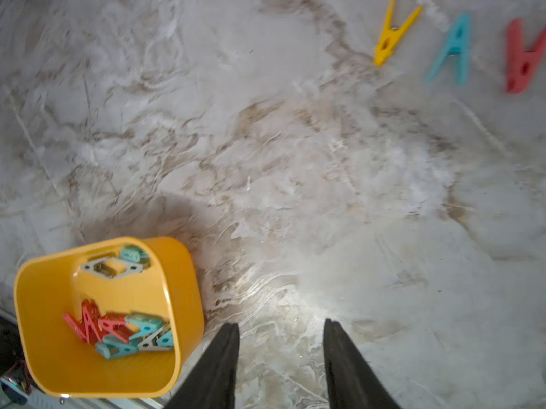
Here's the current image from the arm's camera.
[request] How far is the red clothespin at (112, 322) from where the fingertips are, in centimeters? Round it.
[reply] 35
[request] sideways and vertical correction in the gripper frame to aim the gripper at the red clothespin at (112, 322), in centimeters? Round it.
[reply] left: 24 / down: 20
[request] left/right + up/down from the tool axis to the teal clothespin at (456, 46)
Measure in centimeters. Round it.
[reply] right: 15 / up: 11
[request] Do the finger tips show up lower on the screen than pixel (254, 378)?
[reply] no
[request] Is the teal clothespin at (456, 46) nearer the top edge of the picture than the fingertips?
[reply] yes
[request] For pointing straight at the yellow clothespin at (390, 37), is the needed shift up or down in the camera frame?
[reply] up
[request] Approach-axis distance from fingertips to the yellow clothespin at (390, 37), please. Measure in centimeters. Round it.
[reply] 20
